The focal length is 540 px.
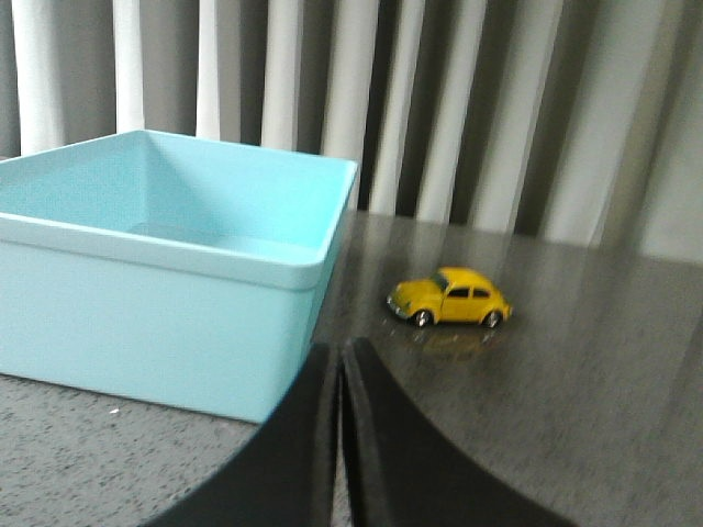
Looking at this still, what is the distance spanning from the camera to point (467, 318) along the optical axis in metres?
0.472

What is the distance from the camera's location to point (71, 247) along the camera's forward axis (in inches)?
10.91

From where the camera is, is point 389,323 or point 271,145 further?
point 271,145

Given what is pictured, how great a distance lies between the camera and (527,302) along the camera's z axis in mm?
552

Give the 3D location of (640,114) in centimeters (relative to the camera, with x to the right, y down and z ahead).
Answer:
(37.9, -16.3, 71.3)

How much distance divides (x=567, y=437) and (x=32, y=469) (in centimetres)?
30.0

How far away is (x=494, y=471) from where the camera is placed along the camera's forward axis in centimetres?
30.1

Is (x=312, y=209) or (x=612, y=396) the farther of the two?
(x=312, y=209)

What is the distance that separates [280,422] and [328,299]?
0.414 meters

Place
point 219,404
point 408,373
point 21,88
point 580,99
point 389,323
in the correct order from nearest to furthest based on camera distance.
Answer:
1. point 219,404
2. point 408,373
3. point 389,323
4. point 580,99
5. point 21,88

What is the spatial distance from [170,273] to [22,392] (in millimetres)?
117

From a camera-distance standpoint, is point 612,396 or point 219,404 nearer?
point 219,404

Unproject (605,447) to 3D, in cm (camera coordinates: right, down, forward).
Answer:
(15.8, 13.0, 33.8)

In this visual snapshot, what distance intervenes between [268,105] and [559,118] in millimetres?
407

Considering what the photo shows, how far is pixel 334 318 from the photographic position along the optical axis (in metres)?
0.455

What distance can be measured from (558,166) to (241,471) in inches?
30.11

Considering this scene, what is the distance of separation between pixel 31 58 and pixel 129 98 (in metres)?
0.136

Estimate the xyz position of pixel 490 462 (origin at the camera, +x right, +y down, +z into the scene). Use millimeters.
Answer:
(78, 127, 308)

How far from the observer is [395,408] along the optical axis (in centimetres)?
8.3

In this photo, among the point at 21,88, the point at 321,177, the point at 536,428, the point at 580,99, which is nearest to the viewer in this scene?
the point at 536,428

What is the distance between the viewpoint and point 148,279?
0.281m

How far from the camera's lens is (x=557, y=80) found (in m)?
0.733

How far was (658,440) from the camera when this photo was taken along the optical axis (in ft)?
1.154
